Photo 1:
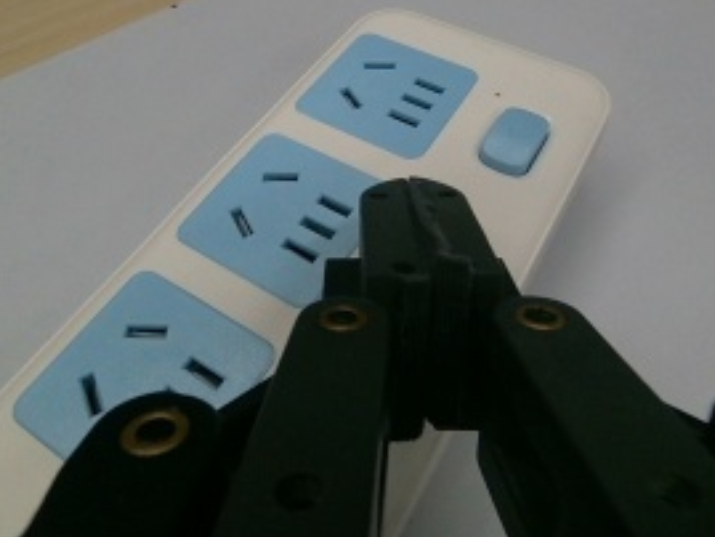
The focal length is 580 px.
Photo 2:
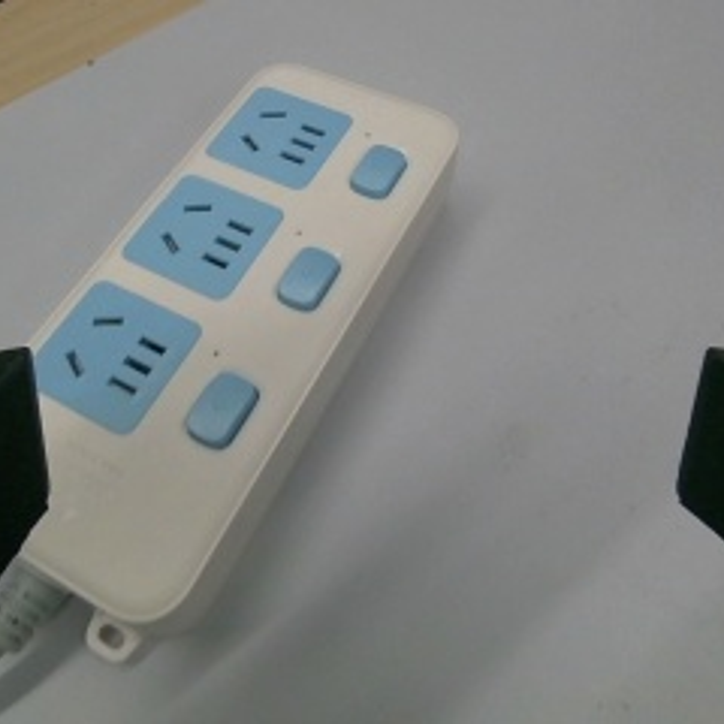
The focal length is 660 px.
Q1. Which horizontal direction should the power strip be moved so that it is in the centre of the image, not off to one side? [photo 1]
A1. left

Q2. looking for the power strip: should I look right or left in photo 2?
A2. left

